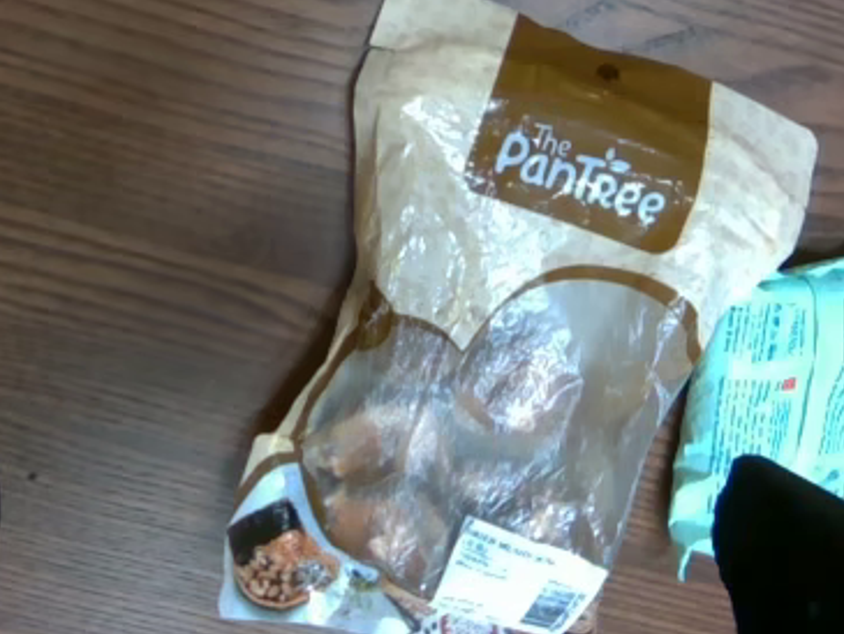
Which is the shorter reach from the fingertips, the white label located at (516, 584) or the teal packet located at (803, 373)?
the white label

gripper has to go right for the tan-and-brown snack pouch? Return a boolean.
true

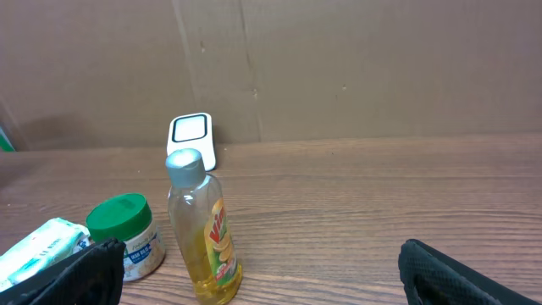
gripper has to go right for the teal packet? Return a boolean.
false

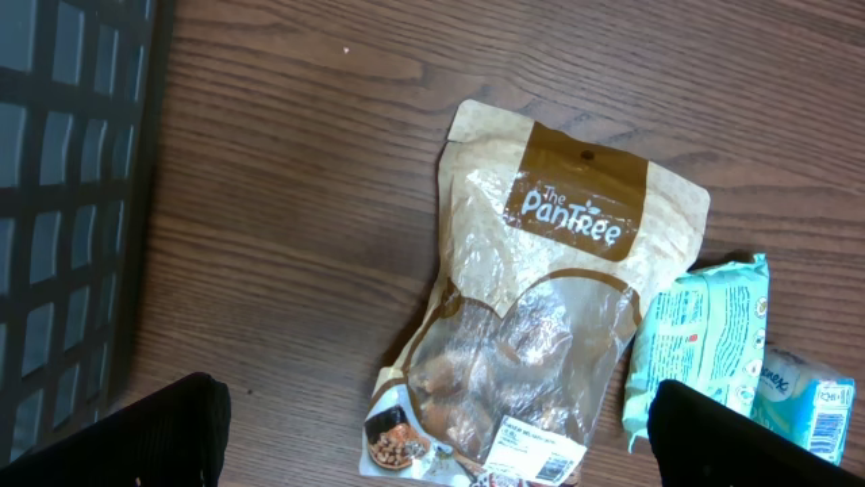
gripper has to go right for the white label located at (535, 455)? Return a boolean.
true

